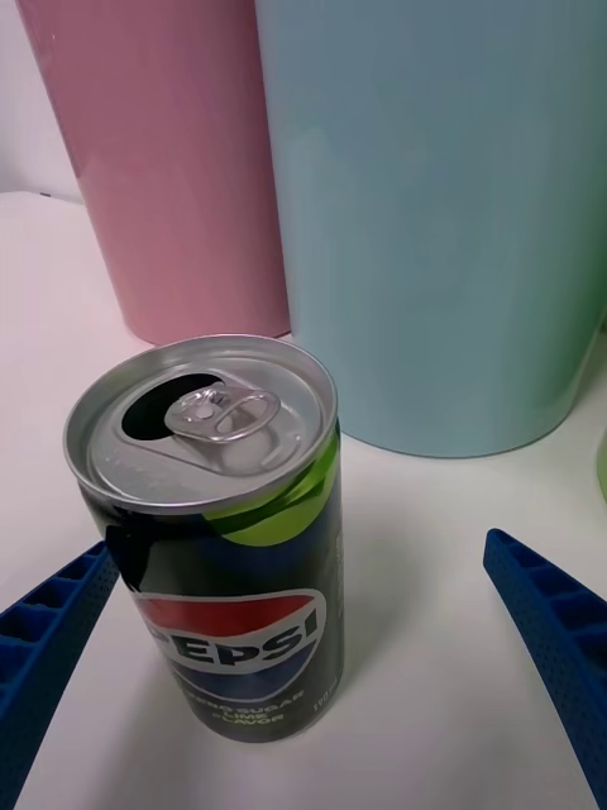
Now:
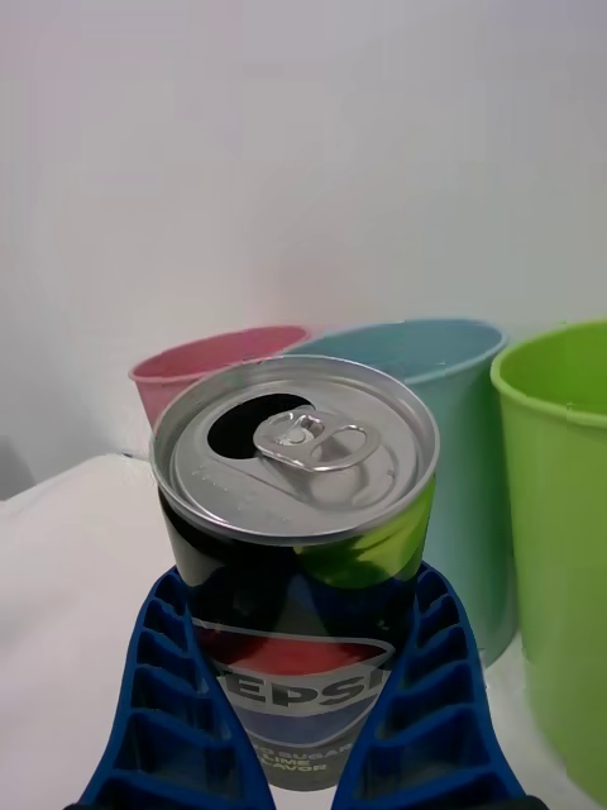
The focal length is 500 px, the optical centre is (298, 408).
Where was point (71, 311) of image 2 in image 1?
out of view
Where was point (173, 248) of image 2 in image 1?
out of view
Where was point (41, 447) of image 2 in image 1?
out of view
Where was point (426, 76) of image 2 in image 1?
out of view
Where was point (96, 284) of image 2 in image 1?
out of view
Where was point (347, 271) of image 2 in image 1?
out of view
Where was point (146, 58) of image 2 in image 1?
out of view
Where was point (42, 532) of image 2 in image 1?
out of view
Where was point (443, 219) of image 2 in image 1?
out of view
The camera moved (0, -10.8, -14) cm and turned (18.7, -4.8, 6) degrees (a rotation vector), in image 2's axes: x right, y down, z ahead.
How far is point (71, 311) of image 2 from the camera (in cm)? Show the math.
In image 1: out of view, so can't triangulate
Depth by eye: about 76.8 cm
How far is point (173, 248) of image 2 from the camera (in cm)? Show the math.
In image 1: out of view, so can't triangulate
Depth by eye: about 56.7 cm
